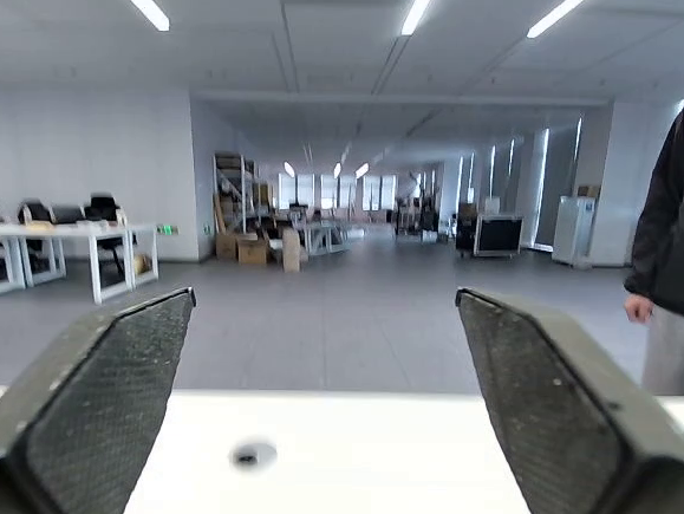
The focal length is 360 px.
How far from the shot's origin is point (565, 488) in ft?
0.218

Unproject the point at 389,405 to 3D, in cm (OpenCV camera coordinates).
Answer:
(7.2, 22.7, 53.8)

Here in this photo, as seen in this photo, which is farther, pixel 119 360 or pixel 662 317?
pixel 662 317

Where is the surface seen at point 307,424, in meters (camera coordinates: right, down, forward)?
(-0.048, 0.235, 0.488)

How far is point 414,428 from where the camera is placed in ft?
1.609

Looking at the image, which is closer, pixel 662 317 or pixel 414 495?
pixel 414 495

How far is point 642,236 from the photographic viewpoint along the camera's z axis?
44.65 inches

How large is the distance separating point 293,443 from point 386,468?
121mm

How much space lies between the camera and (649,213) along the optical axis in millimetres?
1130

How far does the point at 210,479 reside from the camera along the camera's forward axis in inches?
15.24

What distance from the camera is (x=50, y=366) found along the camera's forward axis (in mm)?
58

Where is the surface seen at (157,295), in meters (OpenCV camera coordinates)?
(-0.043, 0.009, 0.083)

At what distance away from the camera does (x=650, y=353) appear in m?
1.078

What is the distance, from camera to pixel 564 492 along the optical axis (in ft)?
0.219

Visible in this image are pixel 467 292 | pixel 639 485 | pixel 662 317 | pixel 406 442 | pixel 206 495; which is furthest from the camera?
pixel 662 317

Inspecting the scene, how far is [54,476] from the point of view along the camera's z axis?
2.08 inches

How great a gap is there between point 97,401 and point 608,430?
0.087m

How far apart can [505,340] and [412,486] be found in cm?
39.4

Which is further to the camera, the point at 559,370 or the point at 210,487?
the point at 210,487

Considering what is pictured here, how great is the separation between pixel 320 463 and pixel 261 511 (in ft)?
0.290

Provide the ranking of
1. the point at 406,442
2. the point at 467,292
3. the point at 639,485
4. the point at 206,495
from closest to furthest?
the point at 639,485 → the point at 467,292 → the point at 206,495 → the point at 406,442

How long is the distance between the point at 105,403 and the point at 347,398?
0.526m

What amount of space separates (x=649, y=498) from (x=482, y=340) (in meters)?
0.040
